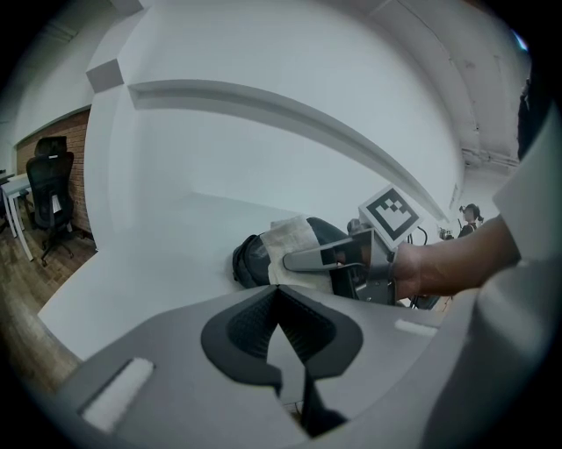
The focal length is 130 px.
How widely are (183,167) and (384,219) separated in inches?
42.71

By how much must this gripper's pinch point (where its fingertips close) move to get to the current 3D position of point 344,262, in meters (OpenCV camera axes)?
(0.074, -0.004, 0.043)

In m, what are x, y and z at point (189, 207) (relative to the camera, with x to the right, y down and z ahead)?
(-0.464, -0.081, 0.606)

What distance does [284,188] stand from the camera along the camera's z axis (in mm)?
975

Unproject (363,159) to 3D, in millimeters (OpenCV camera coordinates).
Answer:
(738, -565, 989)

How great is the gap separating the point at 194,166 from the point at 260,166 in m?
0.46

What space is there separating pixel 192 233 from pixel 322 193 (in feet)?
3.14

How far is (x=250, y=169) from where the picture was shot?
34.46 inches

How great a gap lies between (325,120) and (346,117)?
0.484ft

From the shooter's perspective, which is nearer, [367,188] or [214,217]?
[214,217]

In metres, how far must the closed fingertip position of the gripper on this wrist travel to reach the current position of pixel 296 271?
0.07

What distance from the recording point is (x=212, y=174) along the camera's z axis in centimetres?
83.2

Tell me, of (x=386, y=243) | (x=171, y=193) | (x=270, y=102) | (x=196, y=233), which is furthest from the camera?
(x=171, y=193)

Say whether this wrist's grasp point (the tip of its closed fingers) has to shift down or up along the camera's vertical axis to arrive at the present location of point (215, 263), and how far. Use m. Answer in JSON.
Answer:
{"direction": "down", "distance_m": 0.055}

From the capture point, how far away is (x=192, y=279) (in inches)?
10.17

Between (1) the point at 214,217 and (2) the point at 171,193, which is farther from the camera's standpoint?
(2) the point at 171,193

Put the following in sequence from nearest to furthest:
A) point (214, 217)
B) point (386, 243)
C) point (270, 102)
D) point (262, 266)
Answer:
point (386, 243)
point (262, 266)
point (214, 217)
point (270, 102)

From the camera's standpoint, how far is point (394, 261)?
11.6cm

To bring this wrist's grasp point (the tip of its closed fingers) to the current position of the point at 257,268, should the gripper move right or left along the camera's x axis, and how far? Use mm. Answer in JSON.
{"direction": "left", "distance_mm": 56}

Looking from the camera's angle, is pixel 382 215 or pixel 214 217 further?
pixel 214 217

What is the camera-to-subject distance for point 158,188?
0.77 m

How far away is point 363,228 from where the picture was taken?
0.15 meters

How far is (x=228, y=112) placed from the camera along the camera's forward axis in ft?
2.27

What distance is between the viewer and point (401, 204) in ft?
0.41

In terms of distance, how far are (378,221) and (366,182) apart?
1247 millimetres

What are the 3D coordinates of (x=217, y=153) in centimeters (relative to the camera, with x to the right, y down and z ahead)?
(-41.6, -47.3, 78.6)

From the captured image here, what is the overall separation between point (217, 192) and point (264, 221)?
1.529 ft
